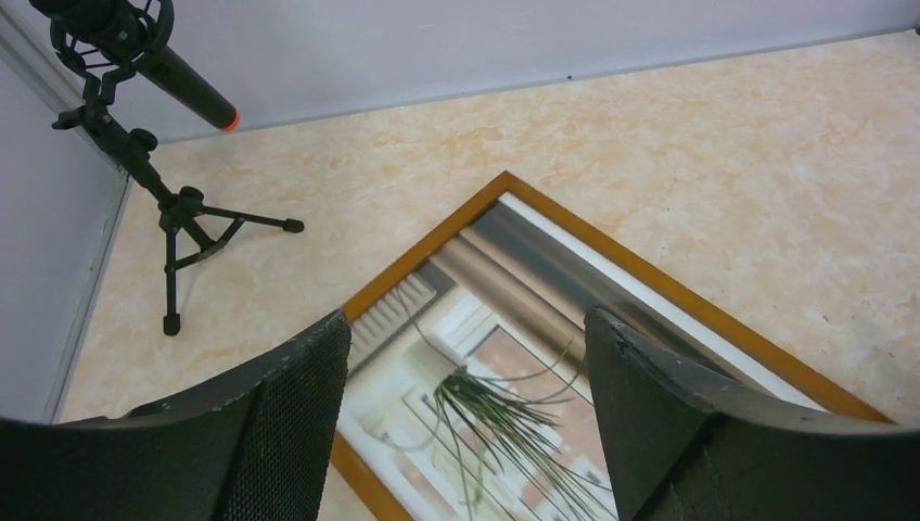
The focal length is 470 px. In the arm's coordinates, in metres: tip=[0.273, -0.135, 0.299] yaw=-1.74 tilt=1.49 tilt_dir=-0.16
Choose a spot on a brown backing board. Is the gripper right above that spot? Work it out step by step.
Brown backing board: at (777, 360)
Going straight down, the gripper lands at: (483, 487)
Gap right in the picture ≈ 0.267 m
Gap up in the picture ≈ 0.101 m
Picture right, in the arm's axes = (cos(yaw), sin(yaw)) = (cos(-1.74), sin(-1.74)) = (-0.168, -0.986)
Picture up, in the arm's axes = (-sin(yaw), cos(yaw)) = (0.986, -0.168)
Move = gap right × picture right + gap up × picture up = 0.267 × (-0.168, -0.986) + 0.101 × (0.986, -0.168) = (0.055, -0.280) m
New position = tip + move = (0.273, -0.135) + (0.055, -0.280) = (0.328, -0.415) m
Length of the move = √(0.055² + (-0.280)²) = 0.285 m
Lined up (within 0.02 m)? 0.285 ≥ 0.02, so no
